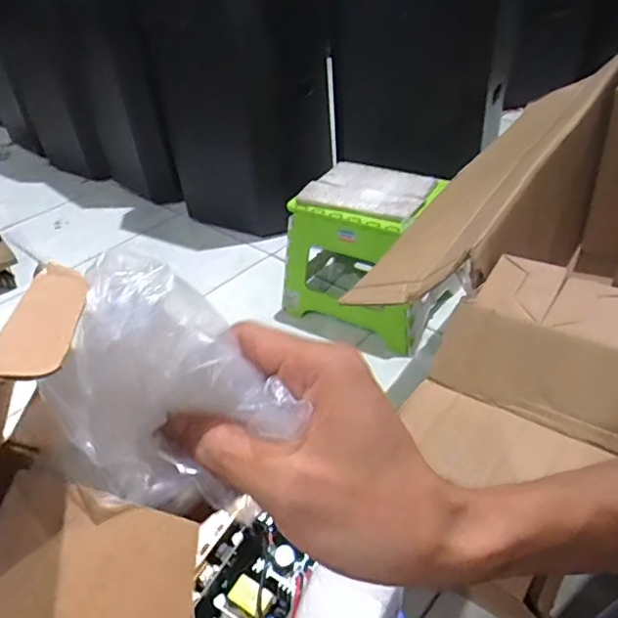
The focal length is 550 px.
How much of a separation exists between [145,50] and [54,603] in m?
1.44

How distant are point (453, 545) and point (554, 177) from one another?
0.82m

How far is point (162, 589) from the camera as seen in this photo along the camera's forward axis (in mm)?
172

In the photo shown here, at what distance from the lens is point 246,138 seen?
4.369 ft

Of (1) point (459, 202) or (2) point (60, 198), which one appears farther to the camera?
(2) point (60, 198)

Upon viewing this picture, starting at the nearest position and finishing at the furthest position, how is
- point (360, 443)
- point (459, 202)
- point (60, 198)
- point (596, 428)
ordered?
point (360, 443)
point (596, 428)
point (459, 202)
point (60, 198)

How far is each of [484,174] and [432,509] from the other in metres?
0.76

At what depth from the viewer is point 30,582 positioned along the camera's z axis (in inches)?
6.08

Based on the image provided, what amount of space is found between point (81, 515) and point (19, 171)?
6.676 feet

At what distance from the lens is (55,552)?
0.525ft

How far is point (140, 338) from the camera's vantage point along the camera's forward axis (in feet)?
0.61

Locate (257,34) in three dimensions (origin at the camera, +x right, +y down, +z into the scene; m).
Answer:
(-0.112, -0.596, 1.192)

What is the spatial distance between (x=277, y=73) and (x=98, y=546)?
125.6cm

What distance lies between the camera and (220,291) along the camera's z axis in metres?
1.44

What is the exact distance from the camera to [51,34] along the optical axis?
1.50m

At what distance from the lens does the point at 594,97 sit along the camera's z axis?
821 millimetres

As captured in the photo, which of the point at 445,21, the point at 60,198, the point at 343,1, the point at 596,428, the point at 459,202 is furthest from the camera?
the point at 60,198

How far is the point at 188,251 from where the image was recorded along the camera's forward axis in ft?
4.85

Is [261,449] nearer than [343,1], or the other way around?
[261,449]

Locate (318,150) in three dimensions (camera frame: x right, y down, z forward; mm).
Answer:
(25, -432, 1491)

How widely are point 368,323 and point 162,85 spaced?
808mm

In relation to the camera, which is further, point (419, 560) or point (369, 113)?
point (369, 113)

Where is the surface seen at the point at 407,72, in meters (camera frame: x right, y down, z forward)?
(0.175, -0.421, 0.978)
